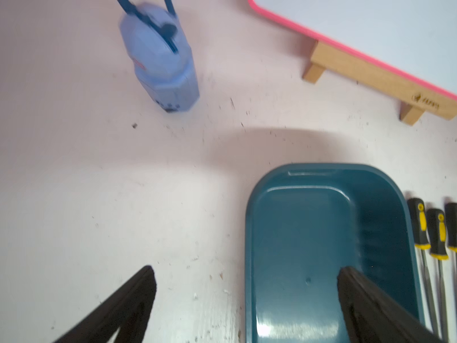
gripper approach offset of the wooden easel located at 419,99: 17 centimeters
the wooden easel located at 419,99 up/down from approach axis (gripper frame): 6 centimeters up
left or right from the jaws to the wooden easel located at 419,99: right
